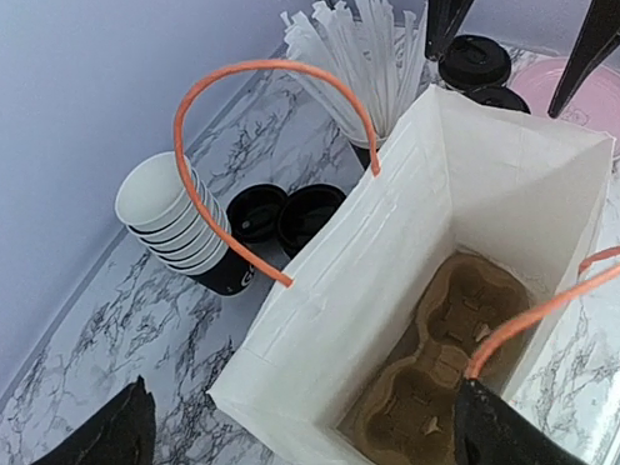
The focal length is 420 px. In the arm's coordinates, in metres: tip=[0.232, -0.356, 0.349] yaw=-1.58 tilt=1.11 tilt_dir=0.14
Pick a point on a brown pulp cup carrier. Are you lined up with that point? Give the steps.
Brown pulp cup carrier: pixel (404, 424)
Spot straight below the gripper: (407, 446)
Error right in the picture ≈ -0.003 m
Error up in the picture ≈ 0.023 m
Picture right, in the arm's axes = (cos(yaw), sin(yaw)) = (cos(-1.58), sin(-1.58)) = (-0.009, -1.000)
Picture up, in the arm's axes = (-sin(yaw), cos(yaw)) = (1.000, -0.009)
Move = error right × picture right + error up × picture up = -0.003 × (-0.009, -1.000) + 0.023 × (1.000, -0.009) = (0.023, 0.003) m
Goal = tip + move = (0.232, -0.356) + (0.023, 0.003) = (0.255, -0.353) m
Length of the move = √(0.023² + 0.003²) = 0.023 m
Lined up (within 0.02 m)? 0.023 ≥ 0.02, so no
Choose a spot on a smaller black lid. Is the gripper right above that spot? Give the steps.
Smaller black lid: pixel (475, 61)
Spot straight below the gripper: (407, 446)
Error right in the picture ≈ 0.147 m
Error up in the picture ≈ 0.368 m
Picture right, in the arm's axes = (cos(yaw), sin(yaw)) = (cos(-1.58), sin(-1.58)) = (-0.009, -1.000)
Picture up, in the arm's axes = (-sin(yaw), cos(yaw)) = (1.000, -0.009)
Move = error right × picture right + error up × picture up = 0.147 × (-0.009, -1.000) + 0.368 × (1.000, -0.009) = (0.367, -0.150) m
Goal = tip + move = (0.232, -0.356) + (0.367, -0.150) = (0.599, -0.506) m
Length of the move = √(0.367² + (-0.150)²) = 0.396 m
Lined up (within 0.02 m)? 0.396 ≥ 0.02, so no
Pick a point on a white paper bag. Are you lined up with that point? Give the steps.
White paper bag: pixel (506, 186)
Spot straight below the gripper: (407, 446)
Error right in the picture ≈ 0.104 m
Error up in the picture ≈ 0.149 m
Picture right, in the arm's axes = (cos(yaw), sin(yaw)) = (cos(-1.58), sin(-1.58)) = (-0.009, -1.000)
Picture up, in the arm's axes = (-sin(yaw), cos(yaw)) = (1.000, -0.009)
Move = error right × picture right + error up × picture up = 0.104 × (-0.009, -1.000) + 0.149 × (1.000, -0.009) = (0.148, -0.105) m
Goal = tip + move = (0.232, -0.356) + (0.148, -0.105) = (0.380, -0.461) m
Length of the move = √(0.148² + (-0.105)²) = 0.181 m
Lined up (within 0.02 m)? 0.181 ≥ 0.02, so no
